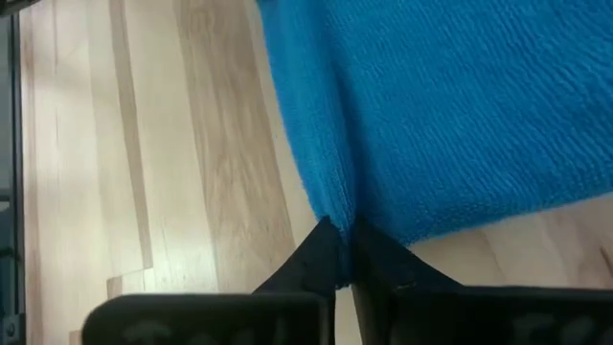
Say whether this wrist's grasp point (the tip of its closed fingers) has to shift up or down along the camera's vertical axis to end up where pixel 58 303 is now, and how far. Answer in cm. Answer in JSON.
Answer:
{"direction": "down", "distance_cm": 6.9}

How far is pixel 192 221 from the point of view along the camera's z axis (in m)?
0.160

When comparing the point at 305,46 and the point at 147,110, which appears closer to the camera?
the point at 305,46

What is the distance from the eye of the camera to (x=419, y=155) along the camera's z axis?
4.32 inches

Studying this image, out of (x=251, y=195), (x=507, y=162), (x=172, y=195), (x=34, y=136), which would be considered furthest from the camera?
(x=34, y=136)

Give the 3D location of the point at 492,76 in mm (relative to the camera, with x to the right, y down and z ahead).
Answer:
(62, -32, 102)

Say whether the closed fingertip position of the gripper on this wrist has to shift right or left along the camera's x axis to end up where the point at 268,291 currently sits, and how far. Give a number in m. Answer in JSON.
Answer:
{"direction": "left", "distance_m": 0.017}

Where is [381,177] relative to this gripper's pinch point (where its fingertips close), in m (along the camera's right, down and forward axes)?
(0.017, -0.017, 0.004)

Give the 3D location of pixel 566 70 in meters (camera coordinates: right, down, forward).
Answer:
(0.079, -0.031, 0.093)

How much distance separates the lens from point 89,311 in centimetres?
19.2

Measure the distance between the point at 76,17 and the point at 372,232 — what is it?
0.280 meters

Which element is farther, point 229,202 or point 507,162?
point 229,202

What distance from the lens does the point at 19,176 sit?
0.251 m

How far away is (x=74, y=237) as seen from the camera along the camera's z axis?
8.16 inches

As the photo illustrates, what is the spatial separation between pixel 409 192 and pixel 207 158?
0.102 meters

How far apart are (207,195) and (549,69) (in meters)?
0.146

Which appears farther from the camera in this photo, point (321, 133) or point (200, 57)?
point (200, 57)

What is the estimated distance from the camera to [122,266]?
18.2cm

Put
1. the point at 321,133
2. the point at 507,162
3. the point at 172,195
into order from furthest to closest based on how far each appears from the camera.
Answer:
1. the point at 172,195
2. the point at 321,133
3. the point at 507,162

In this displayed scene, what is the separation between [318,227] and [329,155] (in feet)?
0.106

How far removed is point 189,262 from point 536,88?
162 millimetres

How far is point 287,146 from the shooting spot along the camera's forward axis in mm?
139

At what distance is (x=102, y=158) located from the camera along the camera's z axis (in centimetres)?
20.1

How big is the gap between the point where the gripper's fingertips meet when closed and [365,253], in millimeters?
33

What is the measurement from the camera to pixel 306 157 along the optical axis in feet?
0.401

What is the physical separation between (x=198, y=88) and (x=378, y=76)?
0.100 meters

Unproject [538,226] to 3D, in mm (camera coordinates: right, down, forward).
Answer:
(73, 16, 96)
